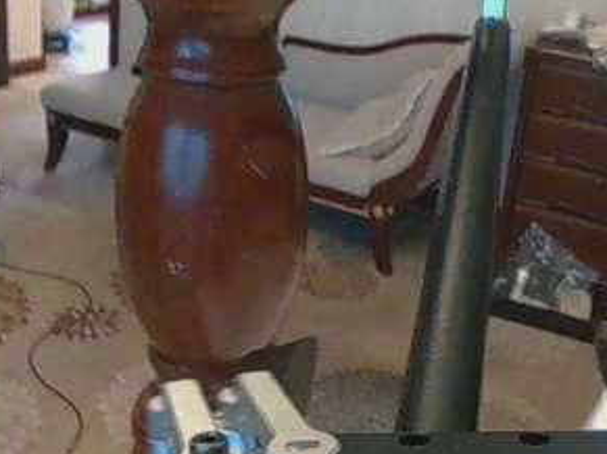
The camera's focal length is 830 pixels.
Give me the range from the camera to the spot at (299, 198). Give it in metres.
Answer: ~0.4 metres.
Give me the range from the camera to the wooden coat stand near (211, 80). Give it in metres.
Answer: ~0.3 metres.
Give me the range from the camera to the spot at (341, 330). Give it in metres.
Answer: ~2.6 metres.
Give me the range from the camera to the spot at (572, 92). Give it in metres.
Answer: ~2.7 metres.
